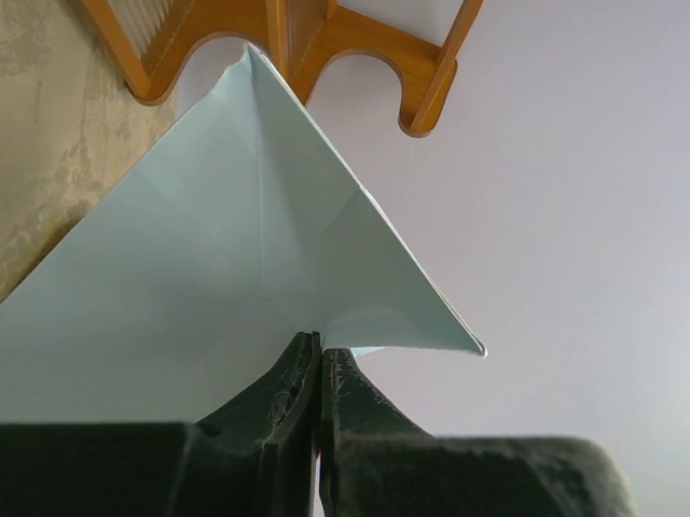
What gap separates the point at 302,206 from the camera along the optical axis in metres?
0.154

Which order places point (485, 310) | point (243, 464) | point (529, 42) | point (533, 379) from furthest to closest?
point (533, 379)
point (485, 310)
point (529, 42)
point (243, 464)

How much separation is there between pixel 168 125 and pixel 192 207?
1.551ft

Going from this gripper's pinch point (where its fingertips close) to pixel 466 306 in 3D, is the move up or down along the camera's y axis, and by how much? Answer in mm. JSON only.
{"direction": "down", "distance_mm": 45}

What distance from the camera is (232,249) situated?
0.164m

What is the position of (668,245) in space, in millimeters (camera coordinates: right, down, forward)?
(402, -17, 571)

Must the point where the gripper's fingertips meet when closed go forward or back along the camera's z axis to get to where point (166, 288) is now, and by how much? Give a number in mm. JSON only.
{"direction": "forward", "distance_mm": 20}

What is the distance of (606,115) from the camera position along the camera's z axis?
20.09 inches

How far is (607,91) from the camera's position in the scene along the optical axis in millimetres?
497

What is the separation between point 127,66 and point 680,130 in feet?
1.876

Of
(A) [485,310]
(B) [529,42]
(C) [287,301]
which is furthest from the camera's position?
(A) [485,310]

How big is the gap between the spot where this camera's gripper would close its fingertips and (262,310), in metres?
0.029

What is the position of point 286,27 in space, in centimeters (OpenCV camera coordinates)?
(-4.7, -18.5, 37.2)

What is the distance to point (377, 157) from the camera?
59.3cm

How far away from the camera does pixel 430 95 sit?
1.402ft

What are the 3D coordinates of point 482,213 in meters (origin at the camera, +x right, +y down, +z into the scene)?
(0.178, -0.058, 0.602)

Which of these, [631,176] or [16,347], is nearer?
[16,347]

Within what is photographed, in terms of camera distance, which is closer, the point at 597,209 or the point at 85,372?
the point at 85,372

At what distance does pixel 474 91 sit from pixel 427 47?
7.3 cm

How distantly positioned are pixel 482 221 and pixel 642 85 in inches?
8.84

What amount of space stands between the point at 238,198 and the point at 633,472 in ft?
2.998

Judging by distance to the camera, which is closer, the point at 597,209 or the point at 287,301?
the point at 287,301

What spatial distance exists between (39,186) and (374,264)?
1.223ft

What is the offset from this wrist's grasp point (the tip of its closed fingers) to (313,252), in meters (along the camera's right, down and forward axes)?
(-0.003, -0.027, 0.006)

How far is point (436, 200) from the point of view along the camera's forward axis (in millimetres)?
606

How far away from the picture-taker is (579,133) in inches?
20.70

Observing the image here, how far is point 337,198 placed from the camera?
0.150 metres
